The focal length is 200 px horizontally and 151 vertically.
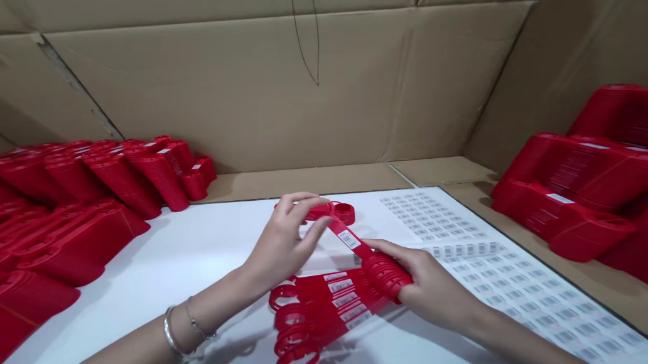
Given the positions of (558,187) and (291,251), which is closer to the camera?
(291,251)

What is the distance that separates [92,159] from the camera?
0.342 meters

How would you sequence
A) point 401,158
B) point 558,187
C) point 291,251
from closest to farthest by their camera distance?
point 291,251
point 558,187
point 401,158

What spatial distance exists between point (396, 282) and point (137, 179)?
49.5 cm

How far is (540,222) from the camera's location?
34.4 cm

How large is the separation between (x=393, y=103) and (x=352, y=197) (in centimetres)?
33.4

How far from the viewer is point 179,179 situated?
1.401 feet

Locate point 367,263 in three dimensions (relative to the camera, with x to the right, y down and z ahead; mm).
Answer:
(48, 120, 231)

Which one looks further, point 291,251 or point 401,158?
point 401,158

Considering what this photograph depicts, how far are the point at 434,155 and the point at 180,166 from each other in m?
0.713

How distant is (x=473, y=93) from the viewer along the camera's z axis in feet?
1.737

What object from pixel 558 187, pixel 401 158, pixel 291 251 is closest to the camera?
pixel 291 251

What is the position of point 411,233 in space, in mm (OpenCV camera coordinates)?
(147, 117, 359)

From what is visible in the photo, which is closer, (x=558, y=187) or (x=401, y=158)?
(x=558, y=187)

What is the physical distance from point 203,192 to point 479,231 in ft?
1.881

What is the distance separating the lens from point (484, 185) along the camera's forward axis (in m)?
0.494

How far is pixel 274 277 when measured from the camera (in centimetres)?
19.6

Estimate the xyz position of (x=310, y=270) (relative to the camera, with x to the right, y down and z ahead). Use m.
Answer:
(-0.020, 0.170, 0.297)

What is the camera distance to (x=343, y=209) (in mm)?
372

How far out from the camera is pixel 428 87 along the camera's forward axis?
49.9cm

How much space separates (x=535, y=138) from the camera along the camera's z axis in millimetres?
366

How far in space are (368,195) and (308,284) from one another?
11.27 inches

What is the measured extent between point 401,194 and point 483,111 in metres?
0.397
